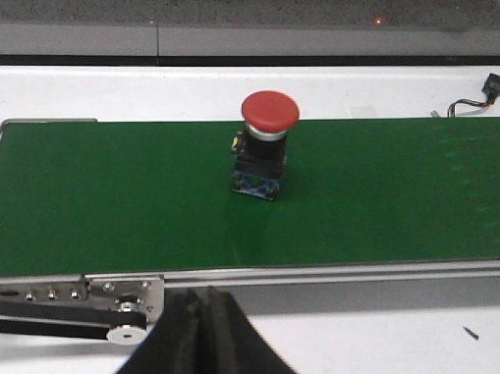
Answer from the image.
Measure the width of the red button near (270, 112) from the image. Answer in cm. 3.7 cm
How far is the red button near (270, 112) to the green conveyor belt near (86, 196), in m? 0.147 m
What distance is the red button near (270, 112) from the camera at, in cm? 31.1 cm
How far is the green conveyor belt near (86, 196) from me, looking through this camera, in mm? 356 mm
